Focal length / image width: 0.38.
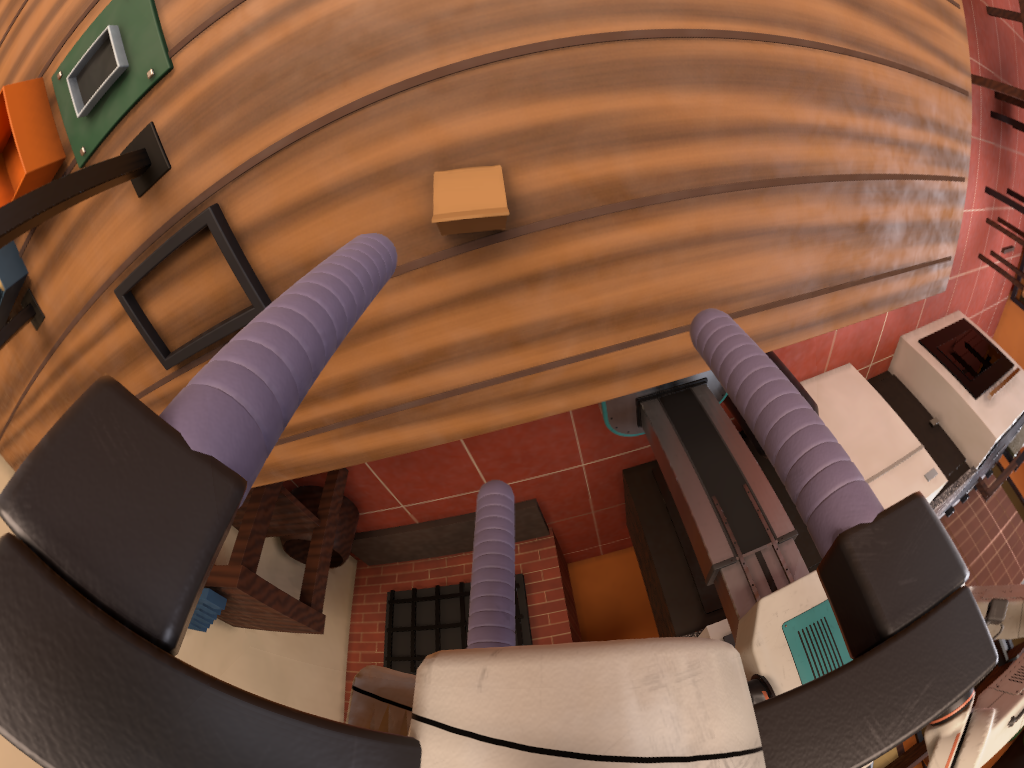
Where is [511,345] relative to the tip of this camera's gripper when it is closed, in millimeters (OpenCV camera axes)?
(-7, -30, 223)

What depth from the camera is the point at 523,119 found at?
23.8 centimetres

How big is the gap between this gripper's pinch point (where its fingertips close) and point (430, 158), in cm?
20.6

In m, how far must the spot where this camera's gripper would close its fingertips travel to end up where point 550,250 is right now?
0.199

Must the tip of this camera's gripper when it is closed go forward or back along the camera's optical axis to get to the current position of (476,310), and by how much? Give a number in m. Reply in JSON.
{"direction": "forward", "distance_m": 0.197}

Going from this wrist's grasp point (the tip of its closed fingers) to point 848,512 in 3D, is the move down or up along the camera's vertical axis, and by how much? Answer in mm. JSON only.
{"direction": "down", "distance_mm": 31}

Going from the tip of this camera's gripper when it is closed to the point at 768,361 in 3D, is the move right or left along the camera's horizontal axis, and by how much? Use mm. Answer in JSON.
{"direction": "right", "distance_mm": 64}

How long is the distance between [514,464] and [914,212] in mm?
1700

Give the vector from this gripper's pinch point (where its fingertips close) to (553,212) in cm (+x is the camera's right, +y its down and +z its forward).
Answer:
(2.6, -13.0, 14.6)

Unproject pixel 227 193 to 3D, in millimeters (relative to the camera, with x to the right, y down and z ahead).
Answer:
(-238, -159, 236)

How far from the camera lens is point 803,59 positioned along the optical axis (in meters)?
0.189

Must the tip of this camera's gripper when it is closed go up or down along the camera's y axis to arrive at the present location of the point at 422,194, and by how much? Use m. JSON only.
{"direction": "up", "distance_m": 0.139}

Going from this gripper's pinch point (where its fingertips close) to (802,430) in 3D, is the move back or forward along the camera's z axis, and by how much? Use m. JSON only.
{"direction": "back", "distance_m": 0.071}

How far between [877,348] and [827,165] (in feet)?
7.434

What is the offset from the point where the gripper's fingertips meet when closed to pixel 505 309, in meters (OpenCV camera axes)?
(-0.012, -0.060, 0.199)

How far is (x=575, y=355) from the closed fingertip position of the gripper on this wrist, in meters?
0.244

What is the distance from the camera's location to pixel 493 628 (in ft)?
0.372

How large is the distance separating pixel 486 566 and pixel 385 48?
12.62 inches

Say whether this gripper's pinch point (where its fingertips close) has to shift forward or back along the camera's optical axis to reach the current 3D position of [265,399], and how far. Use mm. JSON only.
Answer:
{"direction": "back", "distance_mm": 94}

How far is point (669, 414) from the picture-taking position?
1.143 metres
